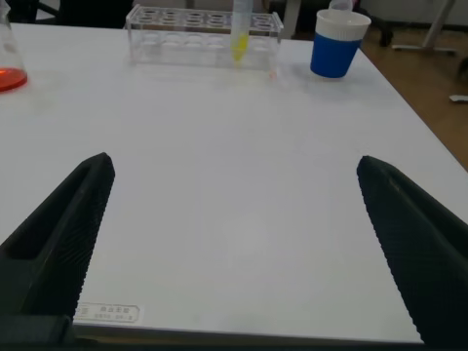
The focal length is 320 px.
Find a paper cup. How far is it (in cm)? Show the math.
Pixel: (341, 24)
Edges: (314, 41), (358, 46)
Span in the image = sqrt((358 - 314)^2 + (46 - 41)^2) = 44 px
Physical span: about 6.4 cm
Depth = focal length * physical span / span in the image = 320 * 6.4 / 44 = 46.5 cm
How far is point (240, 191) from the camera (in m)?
0.32
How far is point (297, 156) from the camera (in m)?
0.36
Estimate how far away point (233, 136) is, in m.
0.38
